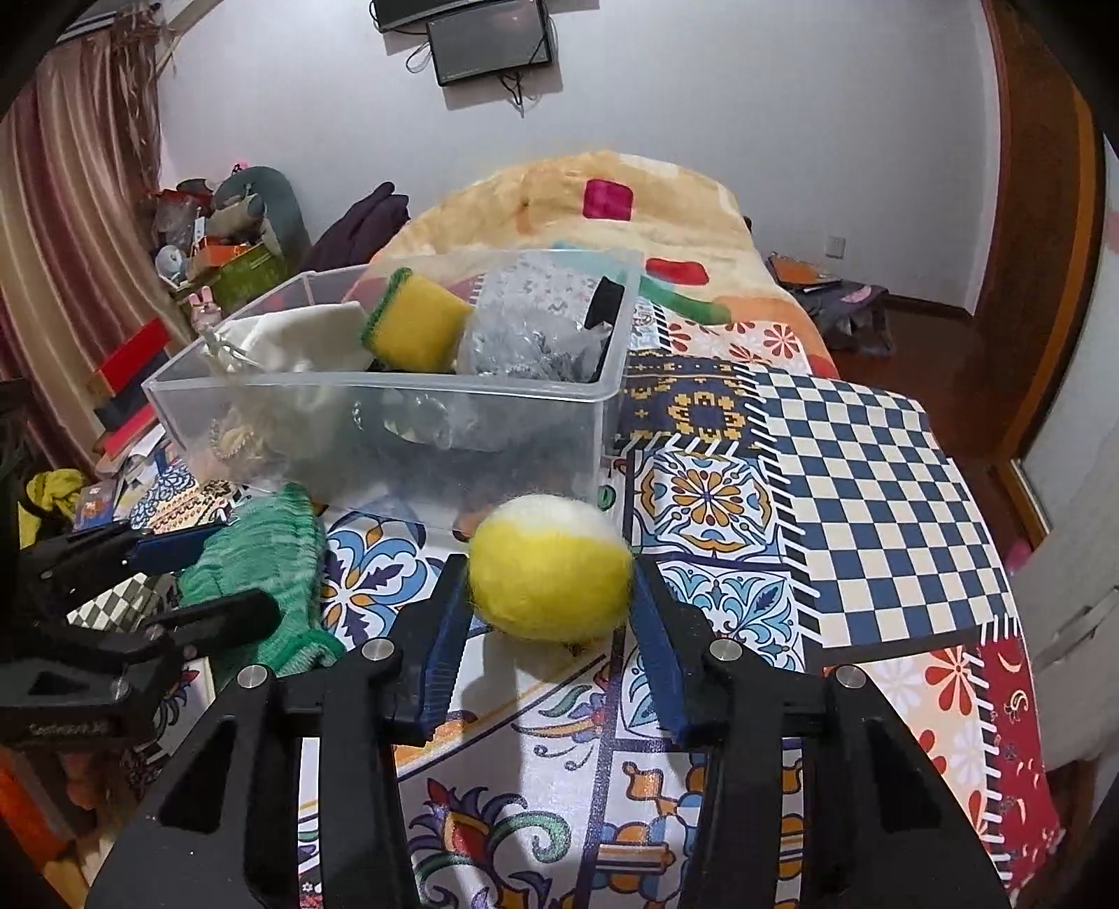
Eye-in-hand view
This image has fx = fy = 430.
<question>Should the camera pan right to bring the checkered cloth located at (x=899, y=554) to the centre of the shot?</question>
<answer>yes</answer>
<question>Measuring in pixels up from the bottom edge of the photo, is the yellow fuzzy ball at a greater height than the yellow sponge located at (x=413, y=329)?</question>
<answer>no</answer>
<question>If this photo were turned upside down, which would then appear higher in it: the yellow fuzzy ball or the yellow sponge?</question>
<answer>the yellow fuzzy ball</answer>
